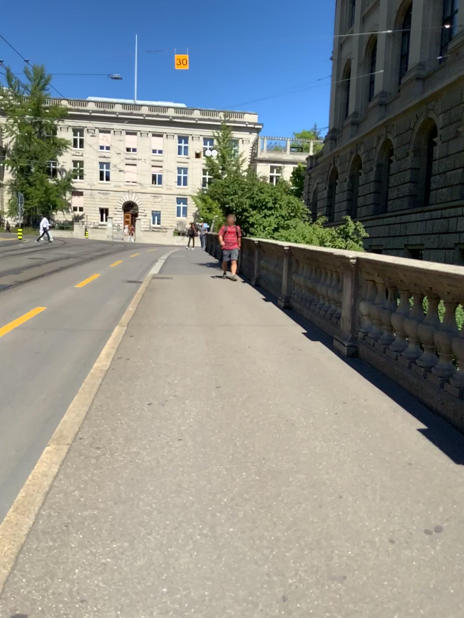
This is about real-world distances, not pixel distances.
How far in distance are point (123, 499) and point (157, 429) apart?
822 millimetres

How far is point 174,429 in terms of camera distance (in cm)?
338

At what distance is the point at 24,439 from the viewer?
133 inches

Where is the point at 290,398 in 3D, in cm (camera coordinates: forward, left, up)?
(401, -45, -71)

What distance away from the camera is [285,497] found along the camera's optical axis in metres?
2.61

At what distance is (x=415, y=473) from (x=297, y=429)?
0.84 meters

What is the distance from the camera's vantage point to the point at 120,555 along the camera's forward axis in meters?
2.13

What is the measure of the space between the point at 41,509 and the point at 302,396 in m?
2.18

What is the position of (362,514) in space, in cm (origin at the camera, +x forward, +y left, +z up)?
(245, -62, -99)

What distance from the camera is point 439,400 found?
368 centimetres

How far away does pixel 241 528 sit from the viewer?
7.66ft

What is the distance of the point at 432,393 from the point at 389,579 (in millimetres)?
2029

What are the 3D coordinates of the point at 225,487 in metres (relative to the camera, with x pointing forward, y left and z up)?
(2.70, 0.04, -0.95)

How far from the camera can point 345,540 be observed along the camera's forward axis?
2.25 metres

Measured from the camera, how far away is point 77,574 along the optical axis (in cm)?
201

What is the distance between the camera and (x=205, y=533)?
229cm
